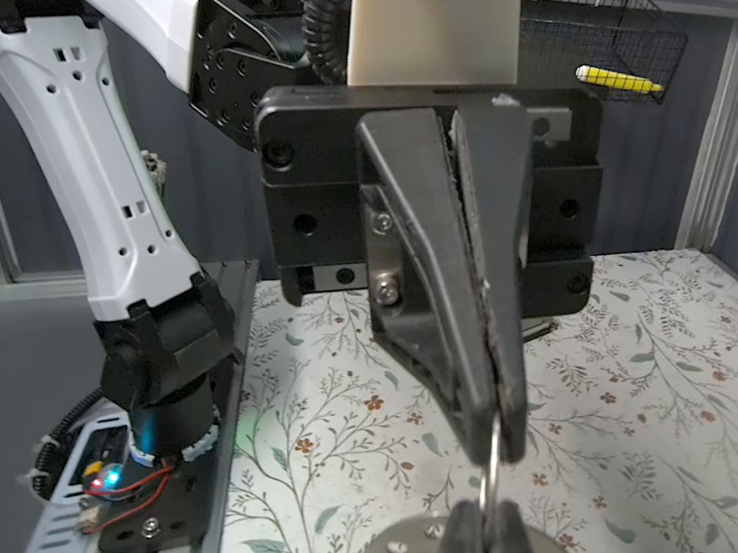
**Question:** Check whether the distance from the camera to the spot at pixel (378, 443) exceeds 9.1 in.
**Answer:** yes

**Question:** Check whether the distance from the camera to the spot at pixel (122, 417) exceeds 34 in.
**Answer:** no

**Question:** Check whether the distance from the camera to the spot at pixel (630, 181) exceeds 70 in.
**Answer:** no

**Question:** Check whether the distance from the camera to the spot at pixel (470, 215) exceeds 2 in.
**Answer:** yes

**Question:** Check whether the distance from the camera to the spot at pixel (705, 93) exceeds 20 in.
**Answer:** yes

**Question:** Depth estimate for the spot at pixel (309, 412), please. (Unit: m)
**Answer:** It's 0.561 m away.

